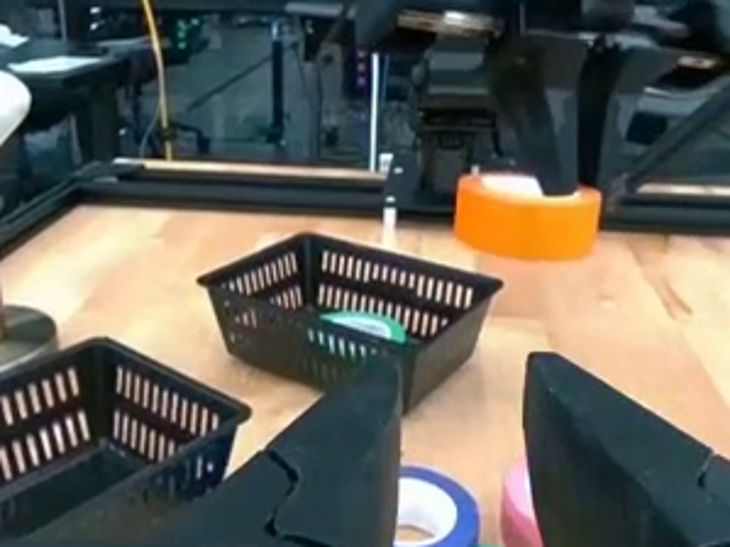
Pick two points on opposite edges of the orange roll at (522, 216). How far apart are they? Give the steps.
Real span: about 5.8 cm
Opposite edges: (456, 206), (596, 229)
Span in the image = sqrt((596 - 456)^2 + (229 - 206)^2) = 142 px
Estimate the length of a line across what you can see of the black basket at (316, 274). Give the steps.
Real span: about 17.5 cm
Opposite edges: (200, 282), (473, 348)
Span in the image = sqrt((473 - 200)^2 + (348 - 282)^2) = 281 px
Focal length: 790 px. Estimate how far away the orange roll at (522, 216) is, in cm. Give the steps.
Distance from the camera = focal length * real span / span in the image = 790 * 5.8 / 142 = 32.3 cm
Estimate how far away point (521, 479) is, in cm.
36.6
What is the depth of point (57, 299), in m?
0.58
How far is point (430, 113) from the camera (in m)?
0.73
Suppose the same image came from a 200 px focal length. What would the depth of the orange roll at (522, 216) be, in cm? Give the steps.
Distance from the camera = focal length * real span / span in the image = 200 * 5.8 / 142 = 8.2 cm
